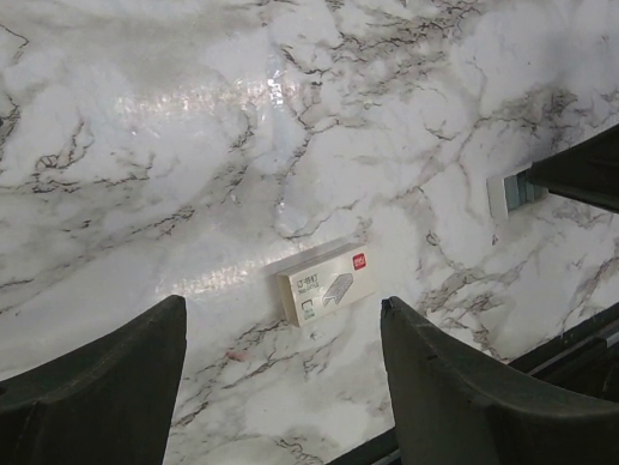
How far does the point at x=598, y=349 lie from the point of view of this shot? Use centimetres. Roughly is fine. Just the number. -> 47
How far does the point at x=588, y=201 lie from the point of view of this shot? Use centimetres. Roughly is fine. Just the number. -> 32
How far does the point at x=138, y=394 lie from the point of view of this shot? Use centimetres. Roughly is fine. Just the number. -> 10
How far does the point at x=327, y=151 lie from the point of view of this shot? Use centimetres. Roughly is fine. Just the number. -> 27
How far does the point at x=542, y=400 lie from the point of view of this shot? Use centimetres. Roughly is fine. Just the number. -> 7
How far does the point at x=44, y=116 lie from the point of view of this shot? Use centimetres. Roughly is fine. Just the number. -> 19
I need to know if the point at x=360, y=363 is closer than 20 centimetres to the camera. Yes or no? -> No
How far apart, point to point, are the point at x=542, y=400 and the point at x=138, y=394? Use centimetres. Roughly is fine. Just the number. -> 8
